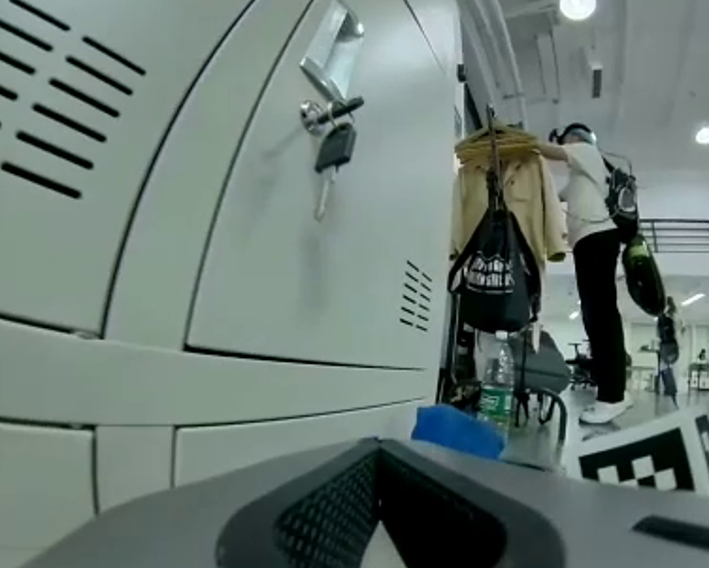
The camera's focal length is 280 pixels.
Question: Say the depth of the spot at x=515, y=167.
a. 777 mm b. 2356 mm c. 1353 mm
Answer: c

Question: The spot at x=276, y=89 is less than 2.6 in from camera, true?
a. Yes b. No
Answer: b

